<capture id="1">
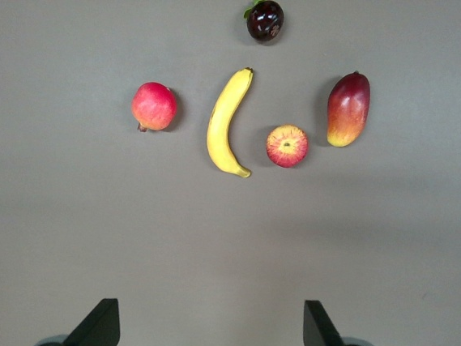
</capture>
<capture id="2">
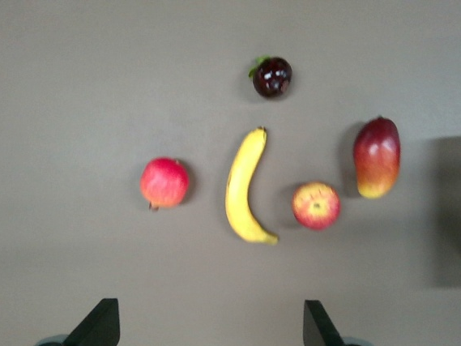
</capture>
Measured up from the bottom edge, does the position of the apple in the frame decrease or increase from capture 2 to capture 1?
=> increase
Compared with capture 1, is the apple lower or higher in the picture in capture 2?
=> lower
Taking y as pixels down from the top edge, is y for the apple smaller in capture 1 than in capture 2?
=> yes
